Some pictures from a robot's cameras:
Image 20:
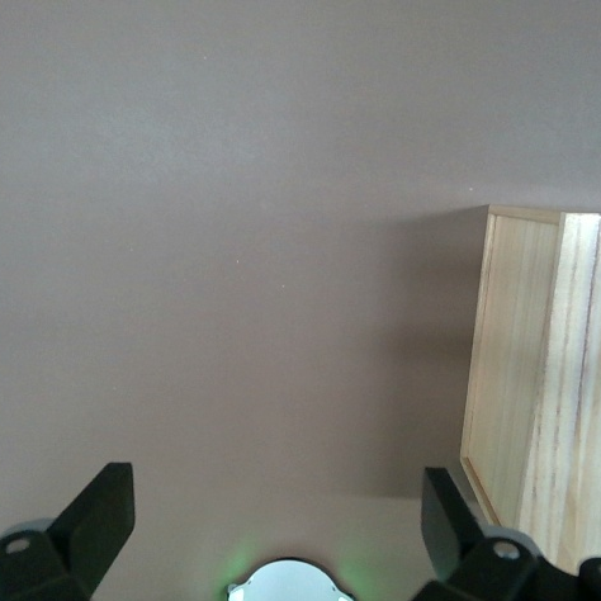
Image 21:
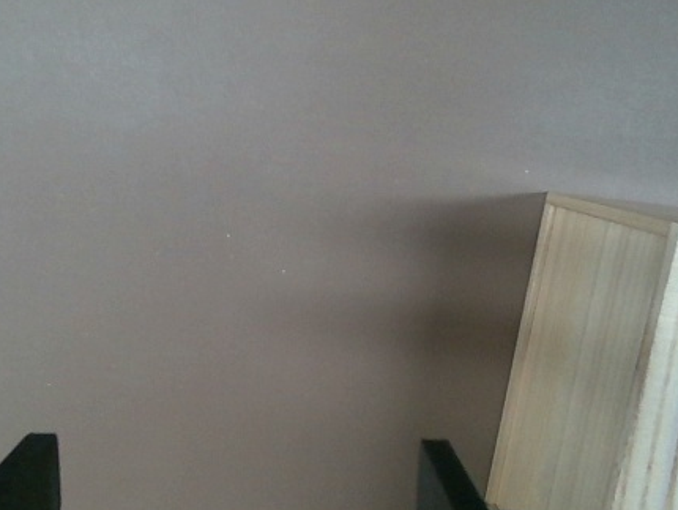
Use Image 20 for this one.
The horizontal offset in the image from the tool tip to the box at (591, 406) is 0.26 meters right.
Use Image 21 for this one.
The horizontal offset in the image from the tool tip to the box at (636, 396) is 0.26 meters right.
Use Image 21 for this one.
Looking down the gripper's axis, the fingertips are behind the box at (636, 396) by 0.25 meters.
